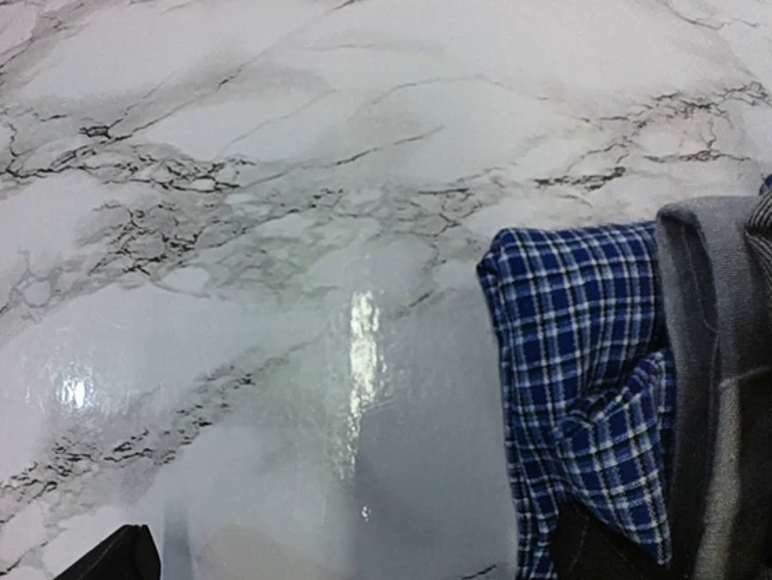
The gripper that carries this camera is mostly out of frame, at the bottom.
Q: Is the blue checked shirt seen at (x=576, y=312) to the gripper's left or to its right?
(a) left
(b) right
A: b
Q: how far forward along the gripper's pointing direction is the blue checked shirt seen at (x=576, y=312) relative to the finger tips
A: 17 mm
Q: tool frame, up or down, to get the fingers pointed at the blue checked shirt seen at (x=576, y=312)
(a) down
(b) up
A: b
